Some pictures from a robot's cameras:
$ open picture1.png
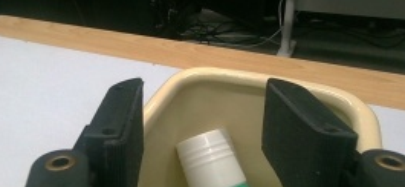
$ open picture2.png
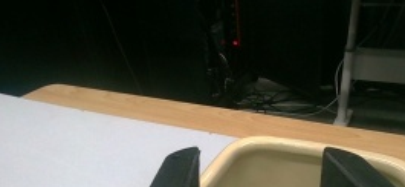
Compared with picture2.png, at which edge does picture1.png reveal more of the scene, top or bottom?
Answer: bottom
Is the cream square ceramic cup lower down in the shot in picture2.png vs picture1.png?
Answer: yes
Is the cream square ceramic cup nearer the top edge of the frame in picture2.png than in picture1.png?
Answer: no
